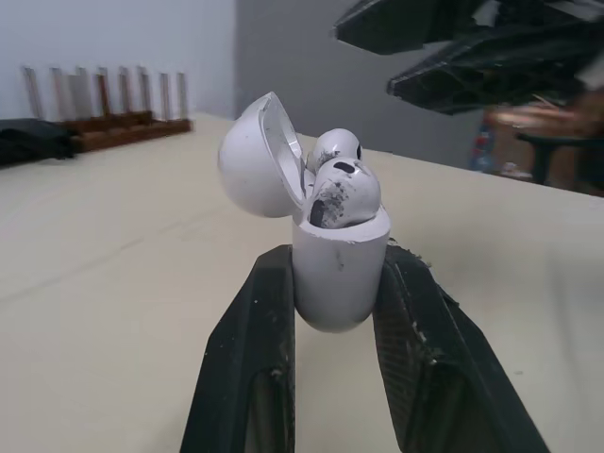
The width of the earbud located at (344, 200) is 13 millimetres.
